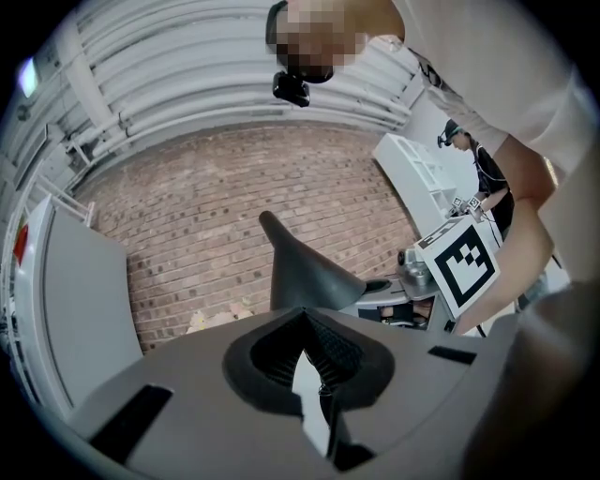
### From the camera's point of view, is the spot at pixel (374, 156) or the spot at pixel (220, 243) farther away?
the spot at pixel (374, 156)

### Report the point-to-point distance between the spot at pixel (220, 243) and the spot at pixel (285, 169). A rough figure will do. Write numbers in words.
seventy centimetres

### Is the spot at pixel (285, 169) farther from the camera than the spot at pixel (416, 287), or is it the other way around?
the spot at pixel (285, 169)

### How far off is the spot at pixel (410, 194) from the spot at pixel (416, 287)? A rough figure will do. Write numbers in words.
one hundred thirty-one centimetres

### is the spot at pixel (415, 253) more distant from the lens than the spot at pixel (405, 166)
(yes/no)
no

### How far would I have to move to get from the spot at pixel (374, 156) to the spot at pixel (405, 166) in a straight line? A rough figure will do. Write numbers in words.
thirty-eight centimetres

